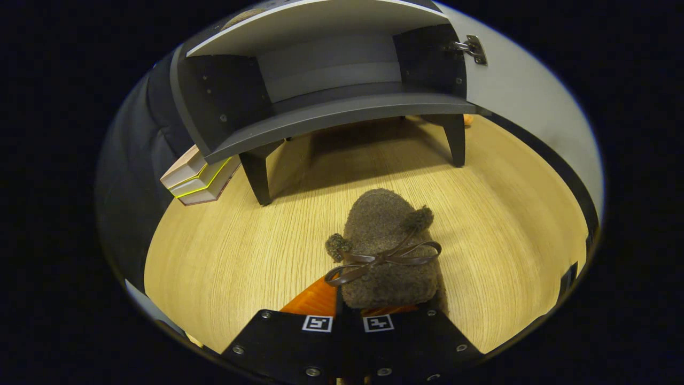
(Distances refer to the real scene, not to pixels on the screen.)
Operator: Any idea how far point x=297, y=179 is from point x=231, y=190?
Robot: roughly 15.9cm
Operator: What is the direct line distance between point x=300, y=205 and point x=452, y=244?
Robot: roughly 20.2cm
Operator: What is the true 3D distance from point x=472, y=207 to point x=388, y=172?
Robot: roughly 13.7cm
Operator: Let me know the depth of point x=259, y=210.
Robot: roughly 24.8cm
Operator: How far off is point x=472, y=207 from whoever took this picture?
Robot: roughly 18.1cm
